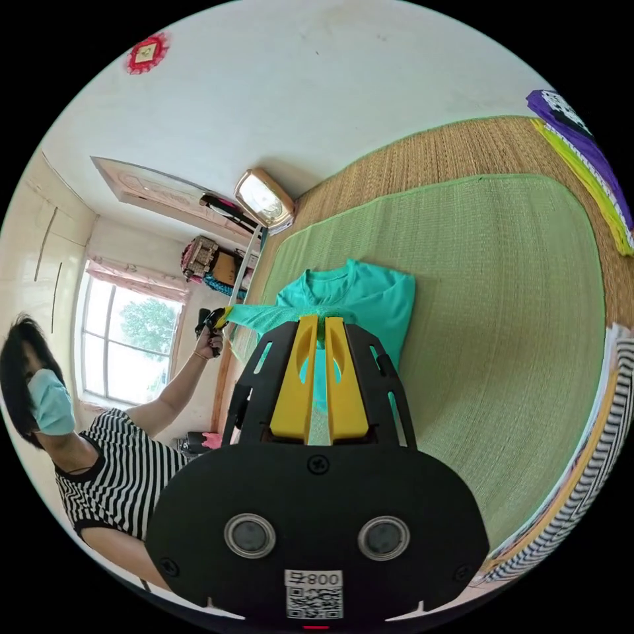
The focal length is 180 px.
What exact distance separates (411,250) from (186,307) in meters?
3.21

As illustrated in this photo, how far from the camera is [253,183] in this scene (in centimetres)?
77.3

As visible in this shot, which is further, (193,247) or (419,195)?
(193,247)

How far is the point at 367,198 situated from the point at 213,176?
95.9cm

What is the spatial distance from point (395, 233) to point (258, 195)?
0.87 meters

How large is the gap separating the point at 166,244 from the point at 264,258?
2452mm

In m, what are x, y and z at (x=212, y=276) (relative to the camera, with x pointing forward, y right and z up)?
(2.153, -1.396, 0.604)

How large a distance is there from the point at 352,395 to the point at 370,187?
63.6cm

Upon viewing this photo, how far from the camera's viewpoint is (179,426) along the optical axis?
2655mm

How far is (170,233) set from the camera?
2.00 metres

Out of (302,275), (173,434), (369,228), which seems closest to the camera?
(369,228)

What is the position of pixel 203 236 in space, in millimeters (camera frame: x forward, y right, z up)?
(1896, -1450, 1066)

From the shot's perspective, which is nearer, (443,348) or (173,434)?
(443,348)

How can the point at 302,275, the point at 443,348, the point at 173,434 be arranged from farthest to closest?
the point at 173,434 > the point at 302,275 > the point at 443,348

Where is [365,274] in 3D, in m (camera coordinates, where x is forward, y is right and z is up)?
(0.427, 0.111, 0.115)

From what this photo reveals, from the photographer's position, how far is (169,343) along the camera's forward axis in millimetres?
2595

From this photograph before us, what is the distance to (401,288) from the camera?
0.34 metres

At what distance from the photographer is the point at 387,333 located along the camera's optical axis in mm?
335

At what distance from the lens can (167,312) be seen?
2.46 metres

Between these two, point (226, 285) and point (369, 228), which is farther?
point (226, 285)

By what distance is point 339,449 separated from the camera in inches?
1.91

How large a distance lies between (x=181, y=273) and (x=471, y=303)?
331.2 cm

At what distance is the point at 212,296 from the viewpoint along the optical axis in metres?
2.76
